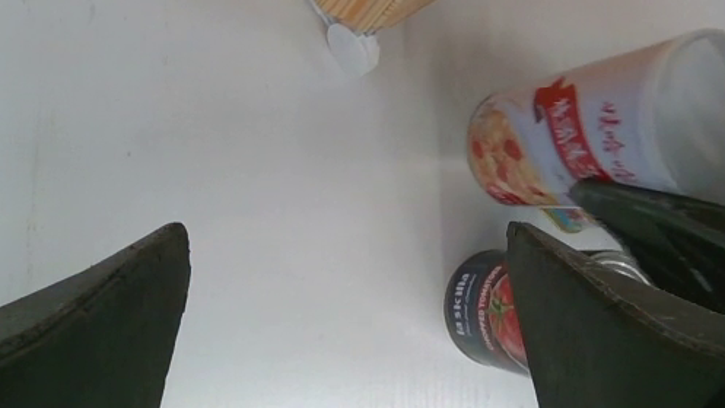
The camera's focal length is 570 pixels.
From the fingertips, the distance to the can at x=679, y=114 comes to 125 millimeters.
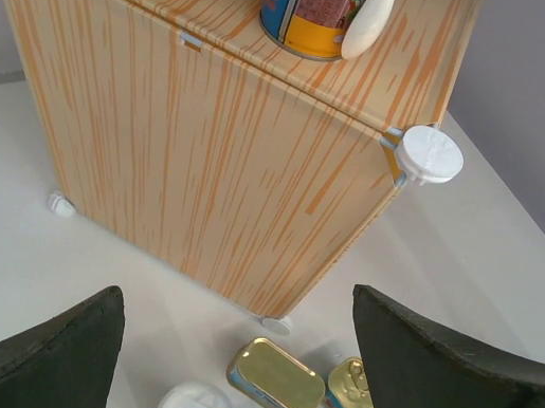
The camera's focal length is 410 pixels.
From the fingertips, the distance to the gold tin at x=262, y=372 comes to 300 millimeters.
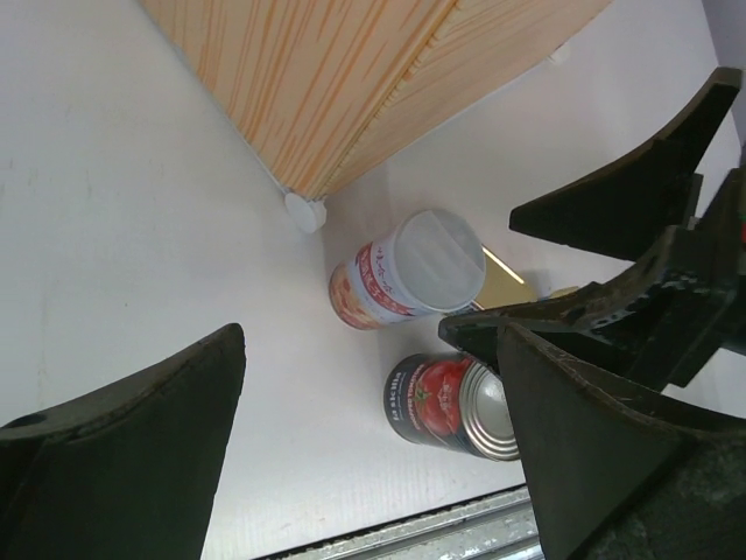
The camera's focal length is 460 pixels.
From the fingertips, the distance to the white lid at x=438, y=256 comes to 134 millimeters.
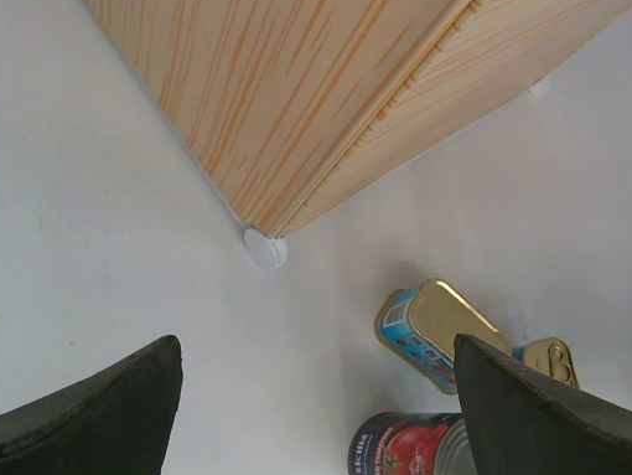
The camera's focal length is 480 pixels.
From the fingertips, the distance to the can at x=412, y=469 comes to 173 millimeters.
